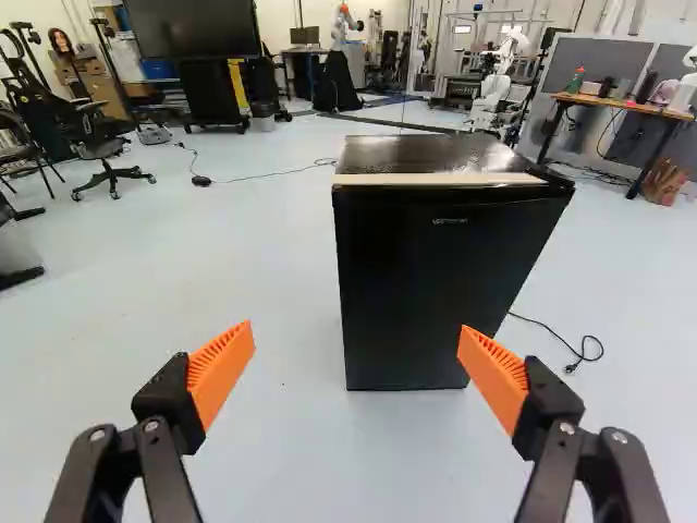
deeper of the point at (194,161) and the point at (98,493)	The point at (194,161).
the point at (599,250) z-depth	1.73 m.
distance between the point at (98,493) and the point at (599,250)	2.39 m.
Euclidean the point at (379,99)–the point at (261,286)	7.07 m.
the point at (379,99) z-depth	6.72 m.
